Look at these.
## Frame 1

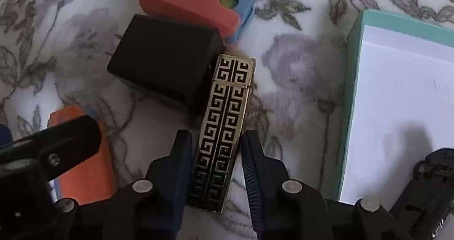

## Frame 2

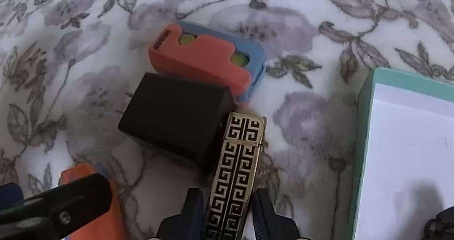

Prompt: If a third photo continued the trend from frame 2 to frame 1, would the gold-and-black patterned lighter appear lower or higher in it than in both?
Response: higher

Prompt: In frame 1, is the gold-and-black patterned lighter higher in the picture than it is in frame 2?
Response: yes

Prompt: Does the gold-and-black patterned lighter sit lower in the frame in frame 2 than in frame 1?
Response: yes

